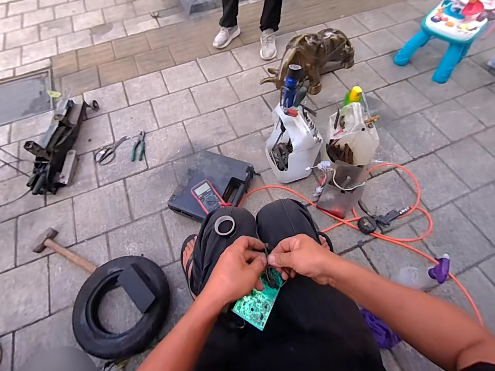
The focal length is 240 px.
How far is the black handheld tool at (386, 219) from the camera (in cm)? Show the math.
Edges: (357, 221), (409, 210)
Physical size across the view ≈ 23.6 cm
Size in pixels = √((409 − 357)² + (221 − 210)²) = 53 px
Distance from the camera = focal length × physical size / size in pixels = 240 × 23.6 / 53 = 106.9 cm
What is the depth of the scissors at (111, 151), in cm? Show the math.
Edges: (94, 157), (129, 138)
Physical size across the view ≈ 21.8 cm
Size in pixels = √((129 − 94)² + (157 − 138)²) = 40 px
Distance from the camera = focal length × physical size / size in pixels = 240 × 21.8 / 40 = 130.8 cm
